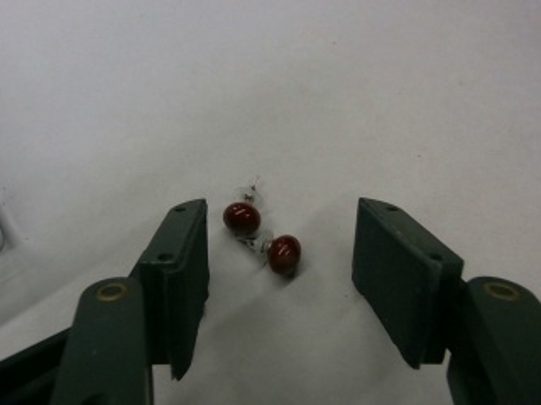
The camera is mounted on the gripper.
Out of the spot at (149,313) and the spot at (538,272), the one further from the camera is the spot at (538,272).
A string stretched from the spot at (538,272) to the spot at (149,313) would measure 12cm.
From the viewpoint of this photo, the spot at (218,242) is 12cm away.
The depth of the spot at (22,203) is 12cm.
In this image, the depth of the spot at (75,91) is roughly 14cm.
